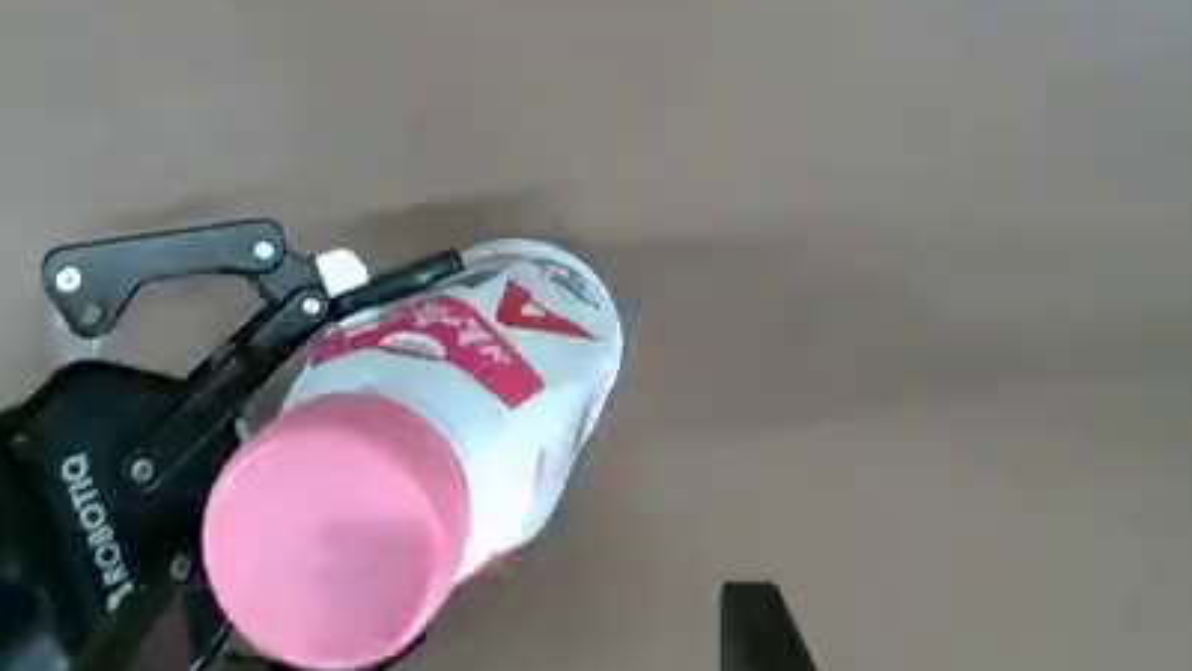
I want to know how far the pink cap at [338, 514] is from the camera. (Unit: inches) 6.5 in
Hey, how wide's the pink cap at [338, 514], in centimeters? 4.0 cm
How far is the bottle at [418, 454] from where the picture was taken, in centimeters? 17.0 cm
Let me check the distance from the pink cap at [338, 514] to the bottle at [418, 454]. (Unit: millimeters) 14 mm
